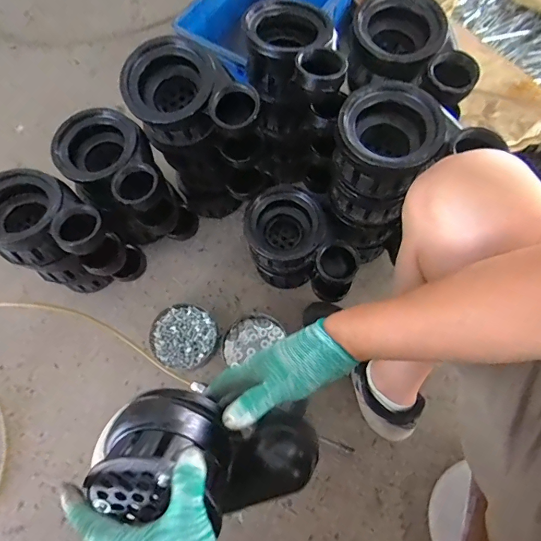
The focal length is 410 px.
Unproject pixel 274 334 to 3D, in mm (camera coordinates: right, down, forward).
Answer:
(8, 129, 825)

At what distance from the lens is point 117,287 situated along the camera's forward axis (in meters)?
0.878

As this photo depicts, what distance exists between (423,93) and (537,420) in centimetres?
43.4

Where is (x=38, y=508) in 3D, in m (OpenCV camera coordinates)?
(-0.416, 0.429, 0.734)

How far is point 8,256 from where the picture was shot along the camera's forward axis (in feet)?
2.224

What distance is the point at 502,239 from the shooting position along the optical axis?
39.8cm

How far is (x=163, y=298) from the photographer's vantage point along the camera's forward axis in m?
0.865

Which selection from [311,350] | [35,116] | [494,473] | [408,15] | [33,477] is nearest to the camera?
[311,350]

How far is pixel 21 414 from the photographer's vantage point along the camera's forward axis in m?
0.789

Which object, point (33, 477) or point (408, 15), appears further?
point (33, 477)

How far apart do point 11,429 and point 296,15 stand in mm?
910

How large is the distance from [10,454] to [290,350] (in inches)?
26.63

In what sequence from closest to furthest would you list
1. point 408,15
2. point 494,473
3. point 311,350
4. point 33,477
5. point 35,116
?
point 311,350 < point 494,473 < point 408,15 < point 33,477 < point 35,116

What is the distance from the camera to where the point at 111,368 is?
824 millimetres

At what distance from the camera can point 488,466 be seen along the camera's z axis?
17.92 inches

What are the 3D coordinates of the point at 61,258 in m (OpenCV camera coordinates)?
(-0.366, -0.021, 0.715)

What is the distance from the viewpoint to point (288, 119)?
2.408ft

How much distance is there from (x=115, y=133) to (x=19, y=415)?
0.569 m

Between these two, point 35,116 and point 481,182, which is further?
point 35,116

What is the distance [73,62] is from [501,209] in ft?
3.759

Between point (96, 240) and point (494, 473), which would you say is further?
point (96, 240)

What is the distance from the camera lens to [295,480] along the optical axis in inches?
16.21

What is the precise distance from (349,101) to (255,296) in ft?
1.446
